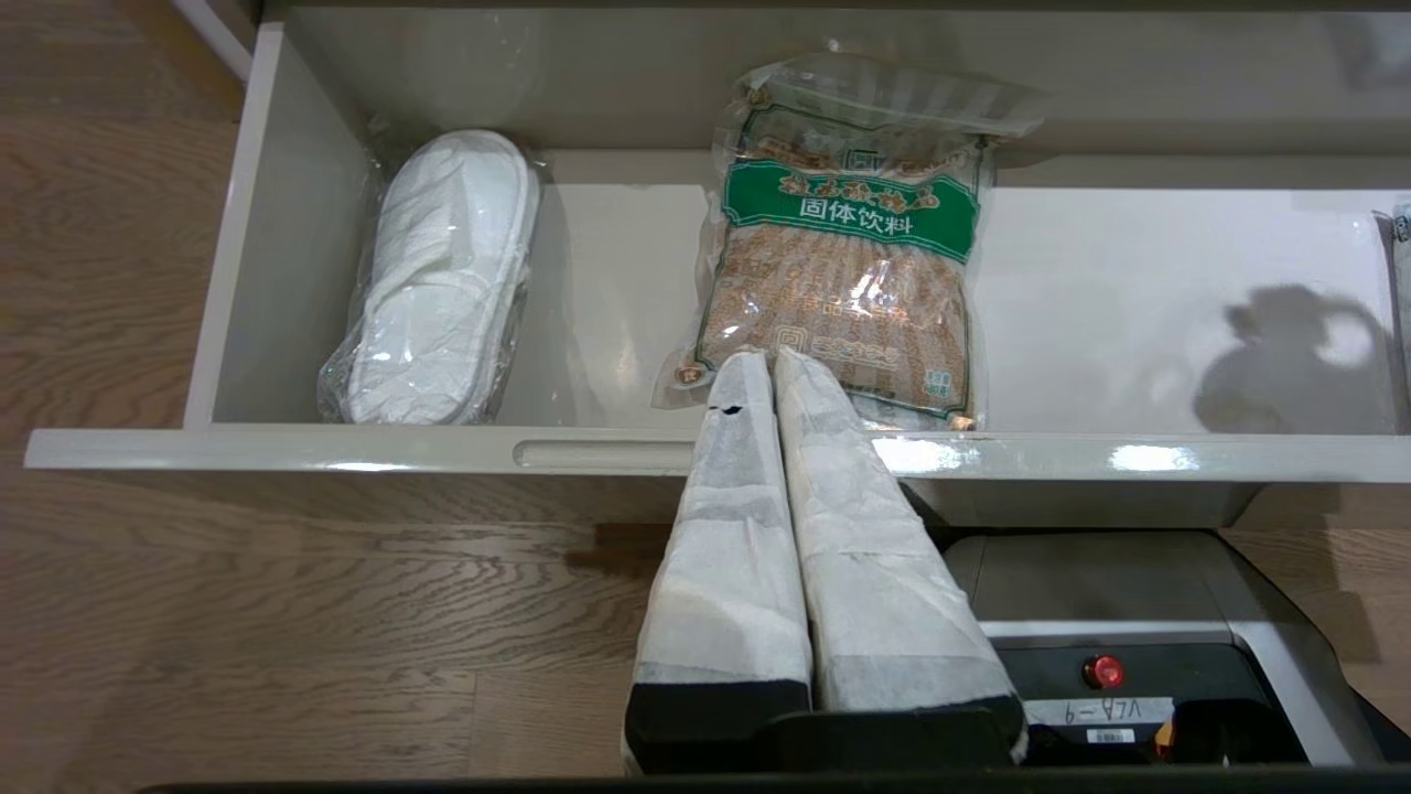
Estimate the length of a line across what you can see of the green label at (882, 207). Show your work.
Real size ≈ 18.9 cm
Edges: (726, 181), (974, 223)
Size in pixels = sqrt((974 - 726)^2 + (223 - 181)^2) = 252 px
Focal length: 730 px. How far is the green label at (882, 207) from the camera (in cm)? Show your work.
Distance = focal length * real size / size in pixels = 730 * 18.9 / 252 = 54.7 cm
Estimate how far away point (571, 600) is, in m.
0.879
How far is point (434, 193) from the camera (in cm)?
51.4
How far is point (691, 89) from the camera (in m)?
0.514
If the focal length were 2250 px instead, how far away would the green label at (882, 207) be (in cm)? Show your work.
Distance = focal length * real size / size in pixels = 2250 * 18.9 / 252 = 168.8 cm
